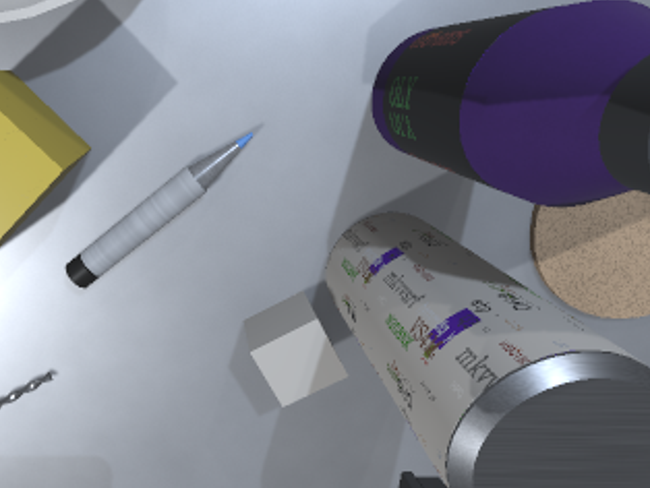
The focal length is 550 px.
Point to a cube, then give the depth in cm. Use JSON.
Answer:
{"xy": [292, 350], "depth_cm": 23.0}

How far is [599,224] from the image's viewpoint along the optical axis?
10.84 inches

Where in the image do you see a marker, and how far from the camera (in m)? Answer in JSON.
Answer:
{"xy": [150, 216], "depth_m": 0.217}

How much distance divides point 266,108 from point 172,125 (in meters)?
0.039

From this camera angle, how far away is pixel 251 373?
0.264 m

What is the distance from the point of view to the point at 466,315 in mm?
158

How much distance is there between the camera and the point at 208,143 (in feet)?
0.748

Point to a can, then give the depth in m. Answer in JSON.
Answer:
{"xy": [504, 383], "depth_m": 0.132}

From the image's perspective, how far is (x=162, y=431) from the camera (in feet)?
0.863

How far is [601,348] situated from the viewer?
138 millimetres

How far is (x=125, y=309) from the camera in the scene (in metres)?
0.240

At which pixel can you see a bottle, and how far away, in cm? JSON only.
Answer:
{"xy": [601, 104], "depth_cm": 13.2}

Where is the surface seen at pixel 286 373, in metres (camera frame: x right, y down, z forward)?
(-0.018, 0.055, 0.233)

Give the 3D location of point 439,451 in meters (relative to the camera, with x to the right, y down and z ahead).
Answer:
(0.026, 0.051, 0.140)

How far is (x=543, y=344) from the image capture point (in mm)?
138
